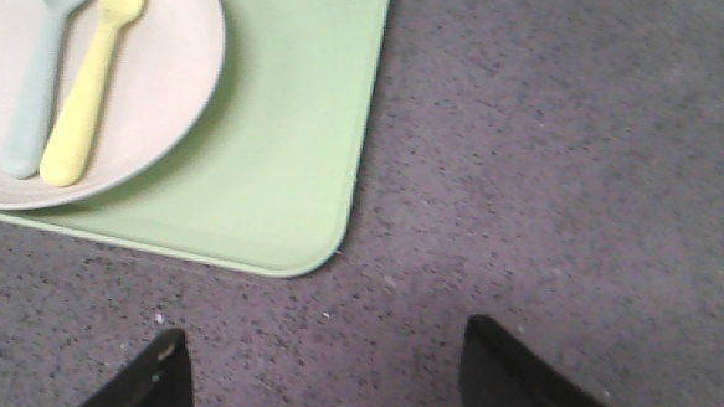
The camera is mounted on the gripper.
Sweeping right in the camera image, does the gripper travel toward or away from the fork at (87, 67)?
Away from
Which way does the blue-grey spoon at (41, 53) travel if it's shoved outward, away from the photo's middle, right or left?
Left
